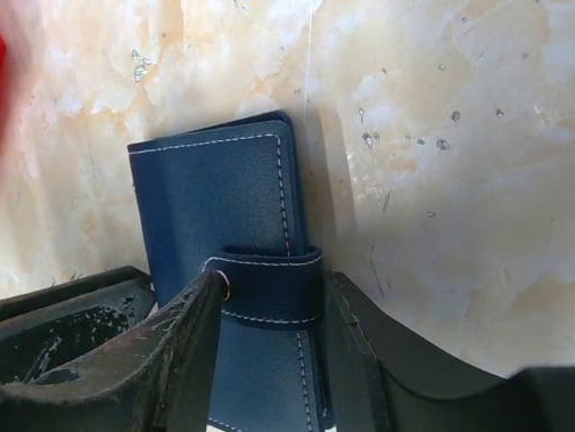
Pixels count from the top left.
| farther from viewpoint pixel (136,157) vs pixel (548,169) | Pixel (136,157). |
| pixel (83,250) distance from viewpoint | 24.6 centimeters. |
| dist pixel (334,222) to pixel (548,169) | 6.0 centimeters. |
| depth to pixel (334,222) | 14.9 centimeters. |
